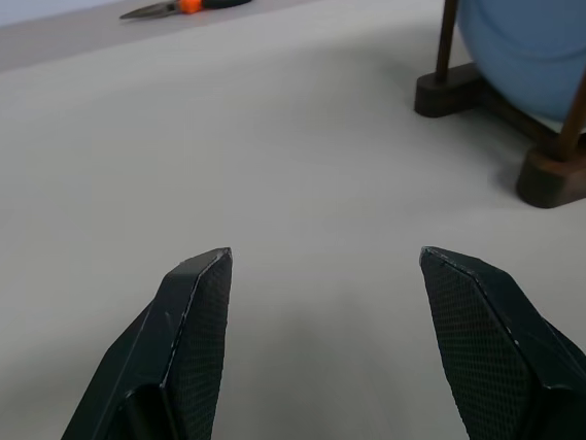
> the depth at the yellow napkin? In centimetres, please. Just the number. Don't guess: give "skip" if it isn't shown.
skip
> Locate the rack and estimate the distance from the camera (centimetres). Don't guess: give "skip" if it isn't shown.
558,173, 17.8cm
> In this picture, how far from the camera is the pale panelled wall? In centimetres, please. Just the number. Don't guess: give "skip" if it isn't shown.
skip
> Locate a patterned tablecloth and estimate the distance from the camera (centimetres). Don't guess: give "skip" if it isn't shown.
skip
